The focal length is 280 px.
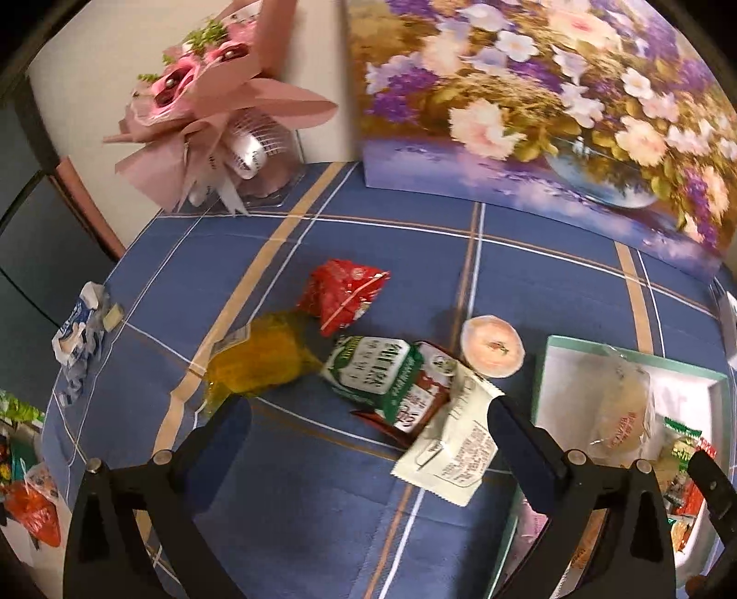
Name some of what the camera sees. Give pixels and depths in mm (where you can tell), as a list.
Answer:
- clear box (285, 173)
- round pale cup (493, 346): 179 mm
- red packet (343, 292): 214 mm
- white sachet (454, 449): 150 mm
- yellow wrapped sweet (260, 357): 198 mm

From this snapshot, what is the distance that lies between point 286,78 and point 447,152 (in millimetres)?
280

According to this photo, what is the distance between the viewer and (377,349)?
7.27 inches

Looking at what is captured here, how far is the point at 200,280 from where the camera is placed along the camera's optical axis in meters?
0.316

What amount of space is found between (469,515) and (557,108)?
0.382 meters

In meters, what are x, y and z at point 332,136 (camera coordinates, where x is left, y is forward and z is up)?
(0.055, 0.387, 0.288)

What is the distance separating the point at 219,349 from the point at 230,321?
77 mm

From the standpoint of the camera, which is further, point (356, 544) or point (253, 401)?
point (253, 401)

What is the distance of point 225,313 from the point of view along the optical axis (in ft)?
0.913

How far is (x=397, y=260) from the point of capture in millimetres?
280

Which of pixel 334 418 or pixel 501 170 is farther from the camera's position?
pixel 501 170

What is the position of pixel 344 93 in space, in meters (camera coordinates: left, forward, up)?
(0.033, 0.319, 0.324)

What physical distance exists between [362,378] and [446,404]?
5.8 cm

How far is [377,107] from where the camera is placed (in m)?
0.270

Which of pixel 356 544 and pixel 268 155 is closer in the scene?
pixel 356 544

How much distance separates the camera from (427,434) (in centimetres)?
15.8

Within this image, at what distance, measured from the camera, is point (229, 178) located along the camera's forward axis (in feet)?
0.956

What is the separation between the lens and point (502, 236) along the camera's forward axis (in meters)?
0.279
